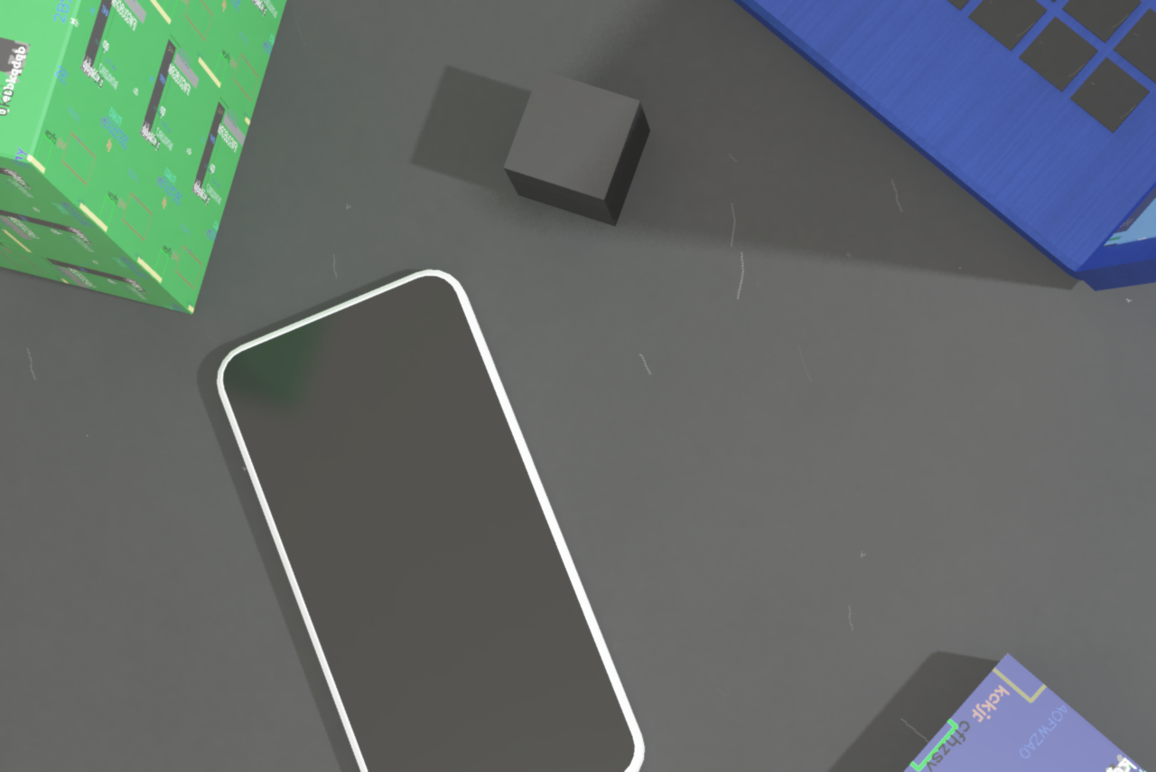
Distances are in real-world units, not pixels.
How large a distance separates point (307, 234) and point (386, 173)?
1.16 inches

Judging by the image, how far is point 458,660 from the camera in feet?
2.980

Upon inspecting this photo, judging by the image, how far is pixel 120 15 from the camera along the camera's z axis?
82.1 centimetres

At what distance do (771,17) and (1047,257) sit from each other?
10.6 centimetres

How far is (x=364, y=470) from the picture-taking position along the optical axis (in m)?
0.923

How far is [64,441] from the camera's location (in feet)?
3.096

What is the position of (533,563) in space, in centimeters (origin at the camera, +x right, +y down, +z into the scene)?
(-1.3, 5.1, 91.1)

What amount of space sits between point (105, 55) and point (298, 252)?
143mm

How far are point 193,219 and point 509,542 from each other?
131 millimetres

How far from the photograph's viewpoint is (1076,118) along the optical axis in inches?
36.00

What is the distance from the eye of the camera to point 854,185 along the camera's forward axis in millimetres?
931

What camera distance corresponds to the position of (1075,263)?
35.69 inches

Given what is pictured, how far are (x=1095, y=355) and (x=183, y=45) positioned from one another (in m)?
0.272

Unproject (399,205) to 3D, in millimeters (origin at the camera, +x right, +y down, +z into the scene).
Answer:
(-53, -53, 946)

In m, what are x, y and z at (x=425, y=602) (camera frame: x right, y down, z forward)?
(-0.043, 0.062, 0.913)

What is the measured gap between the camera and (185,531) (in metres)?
0.934

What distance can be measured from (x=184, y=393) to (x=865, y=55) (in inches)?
8.75

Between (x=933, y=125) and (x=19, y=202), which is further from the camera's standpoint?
(x=933, y=125)

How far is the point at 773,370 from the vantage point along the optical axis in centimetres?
92.3

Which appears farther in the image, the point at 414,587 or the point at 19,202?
the point at 414,587
